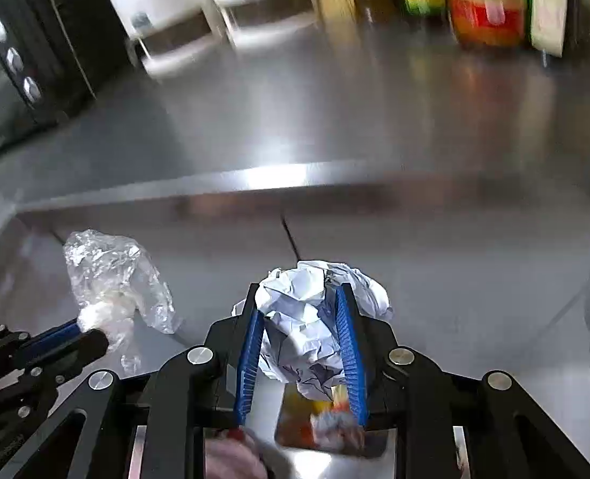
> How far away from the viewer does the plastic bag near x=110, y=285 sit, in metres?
0.158 metres.
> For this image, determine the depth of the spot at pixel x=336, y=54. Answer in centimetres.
32.5 centimetres.
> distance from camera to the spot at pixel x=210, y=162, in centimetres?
24.8 centimetres.
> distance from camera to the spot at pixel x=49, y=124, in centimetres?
44.8 centimetres.
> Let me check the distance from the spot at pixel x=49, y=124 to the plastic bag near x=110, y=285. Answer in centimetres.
50.4 centimetres.
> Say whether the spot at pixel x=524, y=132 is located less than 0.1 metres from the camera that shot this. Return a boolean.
False
